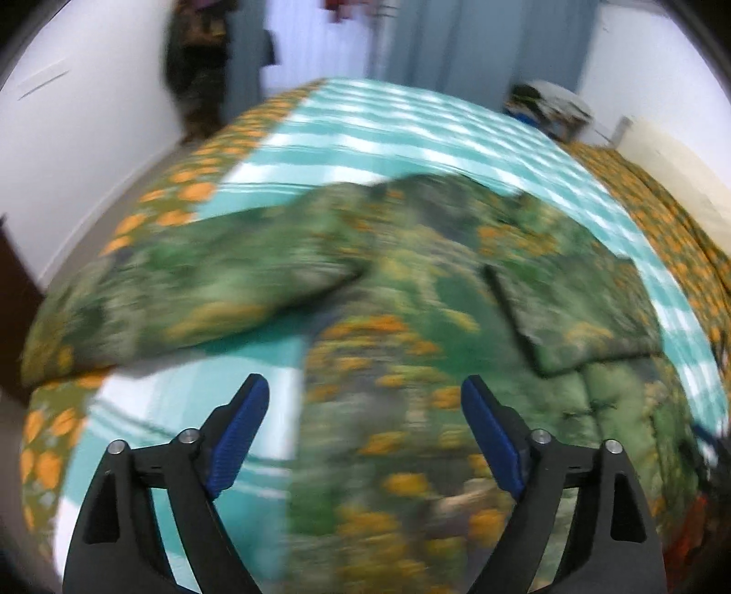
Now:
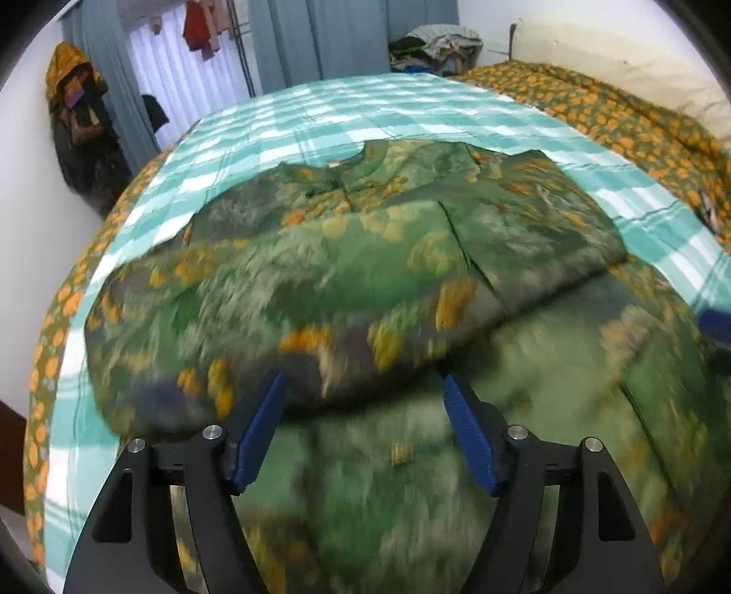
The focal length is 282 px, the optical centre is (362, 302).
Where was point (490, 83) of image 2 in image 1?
[590, 165]
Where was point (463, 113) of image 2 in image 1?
[571, 189]
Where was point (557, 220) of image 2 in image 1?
[635, 314]
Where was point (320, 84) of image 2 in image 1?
[446, 97]
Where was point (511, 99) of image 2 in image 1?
[605, 190]
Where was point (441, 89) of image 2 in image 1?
[552, 154]
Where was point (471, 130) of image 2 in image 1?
[578, 211]
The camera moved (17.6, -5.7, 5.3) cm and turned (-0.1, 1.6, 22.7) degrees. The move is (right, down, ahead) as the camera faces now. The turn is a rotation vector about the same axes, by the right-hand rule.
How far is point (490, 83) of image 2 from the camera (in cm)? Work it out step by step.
Same point in image 1: (590, 165)
Lens distortion: too large to triangulate
Depth by eye ≈ 89.2 cm
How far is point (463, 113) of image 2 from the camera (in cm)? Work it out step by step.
Same point in image 1: (571, 189)
Lens distortion: too large to triangulate
Depth by eye ≈ 62.7 cm
